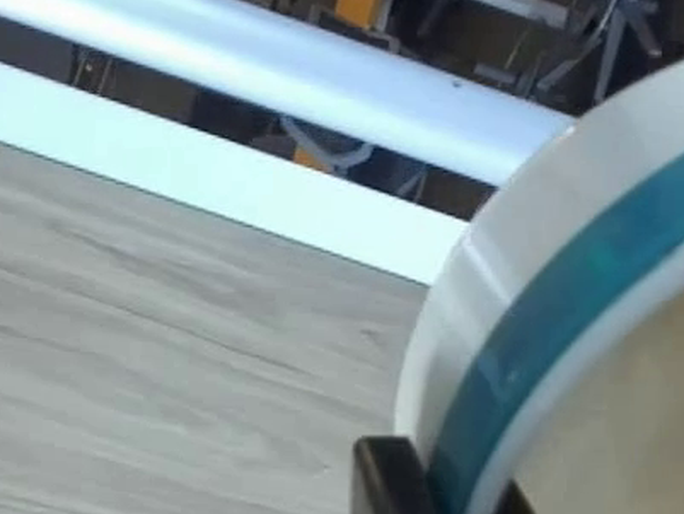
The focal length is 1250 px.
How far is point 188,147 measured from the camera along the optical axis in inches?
61.84

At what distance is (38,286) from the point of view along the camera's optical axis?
1.448 meters

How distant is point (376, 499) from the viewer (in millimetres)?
156

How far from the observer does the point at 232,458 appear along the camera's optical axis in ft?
4.730

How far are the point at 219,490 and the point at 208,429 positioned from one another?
73mm

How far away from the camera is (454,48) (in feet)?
17.410

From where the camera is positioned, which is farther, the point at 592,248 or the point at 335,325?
the point at 335,325

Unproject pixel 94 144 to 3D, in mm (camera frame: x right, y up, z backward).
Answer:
(-306, 139, -1534)

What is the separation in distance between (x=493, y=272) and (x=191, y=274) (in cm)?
136.8

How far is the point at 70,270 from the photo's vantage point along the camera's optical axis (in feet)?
4.813

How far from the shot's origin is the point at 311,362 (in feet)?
4.962

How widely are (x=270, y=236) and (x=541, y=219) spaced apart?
4.620 feet

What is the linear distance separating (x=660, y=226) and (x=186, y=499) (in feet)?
4.328

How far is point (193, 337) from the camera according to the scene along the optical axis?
1.481 metres

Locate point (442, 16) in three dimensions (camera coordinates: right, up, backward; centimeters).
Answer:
(35.9, 88.1, -476.4)

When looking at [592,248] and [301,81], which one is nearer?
[592,248]

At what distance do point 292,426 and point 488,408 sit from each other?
1.350 metres

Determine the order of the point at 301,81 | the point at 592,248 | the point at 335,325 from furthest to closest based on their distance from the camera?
the point at 335,325 → the point at 301,81 → the point at 592,248

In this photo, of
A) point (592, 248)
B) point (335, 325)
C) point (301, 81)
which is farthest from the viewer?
point (335, 325)

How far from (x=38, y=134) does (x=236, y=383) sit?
391mm

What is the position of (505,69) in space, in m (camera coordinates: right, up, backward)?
(0.664, 0.770, -5.364)

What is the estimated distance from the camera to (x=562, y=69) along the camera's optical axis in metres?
5.013
